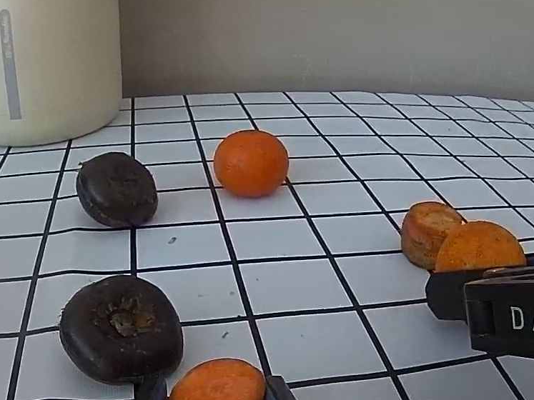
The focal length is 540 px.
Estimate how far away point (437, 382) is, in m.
0.186
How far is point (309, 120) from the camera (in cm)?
42.0
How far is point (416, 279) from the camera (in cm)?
24.1
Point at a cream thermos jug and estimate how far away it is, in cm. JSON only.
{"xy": [34, 7], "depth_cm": 31.7}
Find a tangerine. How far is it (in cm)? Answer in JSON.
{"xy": [252, 161], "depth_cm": 29.0}
